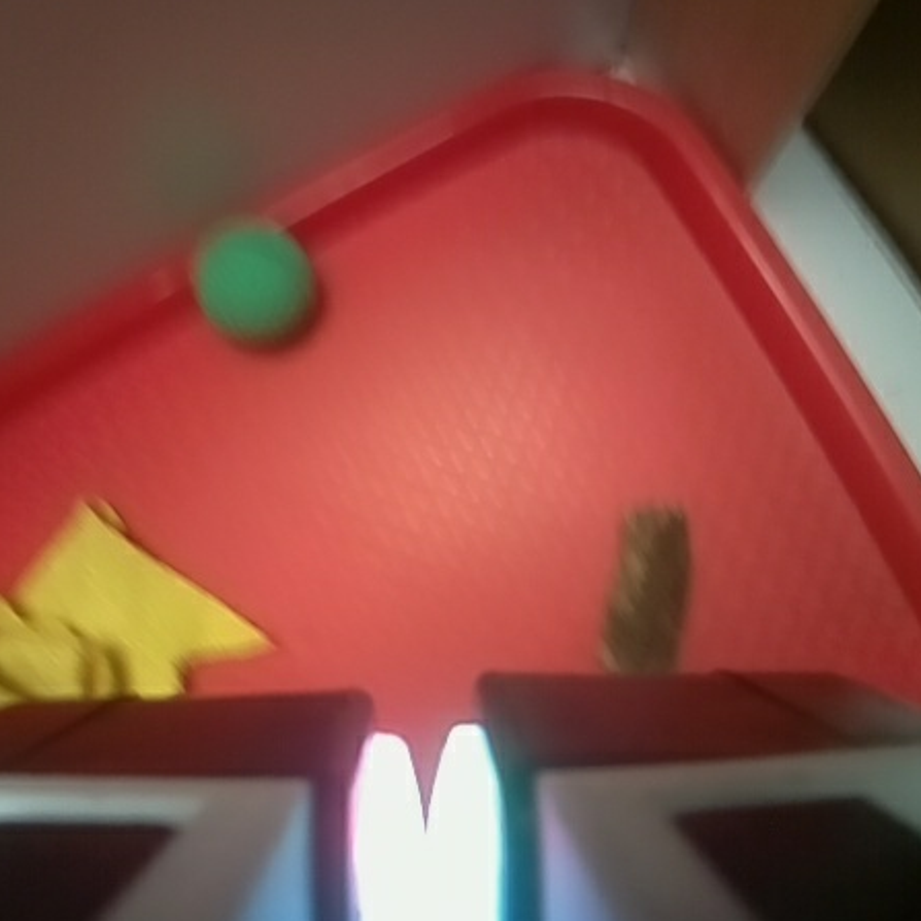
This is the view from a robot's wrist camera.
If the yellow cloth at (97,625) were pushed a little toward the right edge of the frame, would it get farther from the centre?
no

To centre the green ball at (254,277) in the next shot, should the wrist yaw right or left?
left

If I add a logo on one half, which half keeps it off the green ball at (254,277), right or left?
right

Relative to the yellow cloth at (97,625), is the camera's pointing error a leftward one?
no

